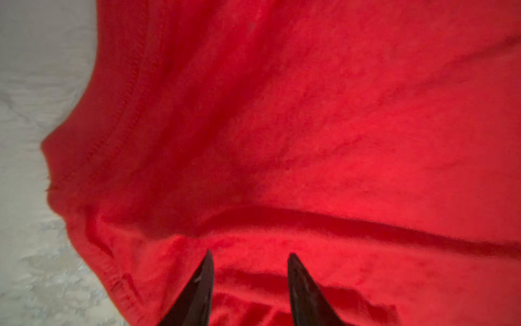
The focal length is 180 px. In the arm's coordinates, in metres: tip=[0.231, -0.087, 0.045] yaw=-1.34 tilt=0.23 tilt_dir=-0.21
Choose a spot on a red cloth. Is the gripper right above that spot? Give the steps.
Red cloth: at (268, 128)
Spot straight below the gripper: (244, 227)
Error right in the picture: about 0.014 m
Error up in the picture: about 0.061 m
Picture right, in the arm's axes = (cos(yaw), sin(yaw)) = (cos(-1.34), sin(-1.34)) = (0.229, -0.973)
Picture up, in the arm's axes = (-sin(yaw), cos(yaw)) = (0.973, 0.229)
Move = error right * picture right + error up * picture up = 0.014 * (0.229, -0.973) + 0.061 * (0.973, 0.229) = (0.063, 0.000) m
Target = tip + move = (0.231, -0.087) + (0.063, 0.000) = (0.294, -0.087) m
Length of the move = sqrt(0.063^2 + 0.000^2) = 0.063 m
Lined up (within 0.02 m)? 0.063 >= 0.02, so no
